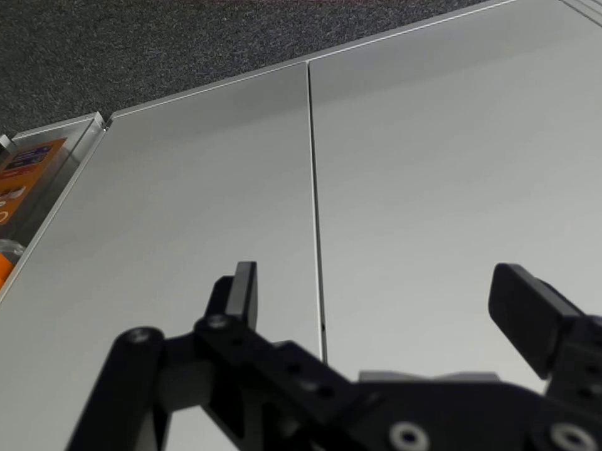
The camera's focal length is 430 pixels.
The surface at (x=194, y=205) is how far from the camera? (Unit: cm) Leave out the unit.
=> 86.2
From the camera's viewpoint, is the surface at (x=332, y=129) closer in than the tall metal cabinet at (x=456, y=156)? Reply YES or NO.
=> NO
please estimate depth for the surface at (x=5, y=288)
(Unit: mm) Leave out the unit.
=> 835
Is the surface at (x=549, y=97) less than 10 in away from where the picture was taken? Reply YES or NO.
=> NO
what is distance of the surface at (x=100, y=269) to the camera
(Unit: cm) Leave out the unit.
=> 79.3
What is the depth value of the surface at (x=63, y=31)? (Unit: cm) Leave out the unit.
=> 123.4
